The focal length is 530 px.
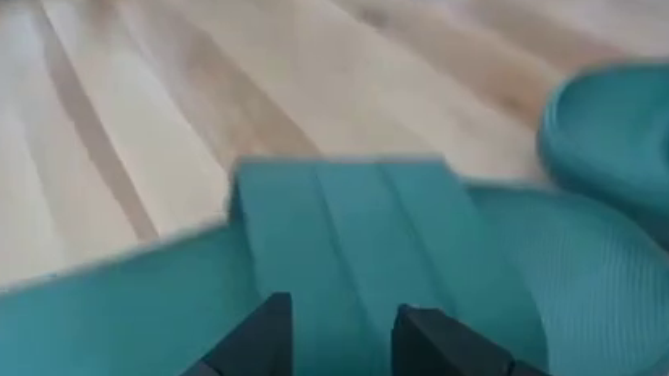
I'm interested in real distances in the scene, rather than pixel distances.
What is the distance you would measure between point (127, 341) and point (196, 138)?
0.505 ft

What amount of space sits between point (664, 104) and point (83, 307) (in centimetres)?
23.6

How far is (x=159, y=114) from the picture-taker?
0.308m

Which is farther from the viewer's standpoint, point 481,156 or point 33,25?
point 33,25

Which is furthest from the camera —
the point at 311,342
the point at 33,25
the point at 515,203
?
the point at 33,25

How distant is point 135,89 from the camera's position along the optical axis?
0.329 meters

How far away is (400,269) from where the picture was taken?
0.142 meters

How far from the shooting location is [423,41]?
0.329 metres

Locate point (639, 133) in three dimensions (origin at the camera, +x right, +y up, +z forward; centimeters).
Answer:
(12.0, 2.1, 21.9)

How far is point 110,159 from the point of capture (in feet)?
0.927

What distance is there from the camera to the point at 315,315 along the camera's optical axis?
0.424ft

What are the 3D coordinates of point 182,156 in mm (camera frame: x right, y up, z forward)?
(-82, 17, 278)

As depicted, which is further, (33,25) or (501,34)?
(33,25)

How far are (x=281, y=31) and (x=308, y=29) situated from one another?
19 mm

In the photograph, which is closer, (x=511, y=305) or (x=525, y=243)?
(x=511, y=305)

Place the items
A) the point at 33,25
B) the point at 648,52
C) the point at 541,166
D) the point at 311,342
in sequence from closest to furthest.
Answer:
the point at 311,342 → the point at 541,166 → the point at 648,52 → the point at 33,25

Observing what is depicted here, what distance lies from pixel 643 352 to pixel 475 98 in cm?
16.3

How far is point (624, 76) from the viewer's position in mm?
238

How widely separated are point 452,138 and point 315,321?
16.1cm

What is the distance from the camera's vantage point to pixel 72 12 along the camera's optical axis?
420mm

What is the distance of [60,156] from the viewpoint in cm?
29.0

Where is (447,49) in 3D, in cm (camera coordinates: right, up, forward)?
(6.5, 8.0, 31.9)

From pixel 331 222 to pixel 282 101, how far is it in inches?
6.39
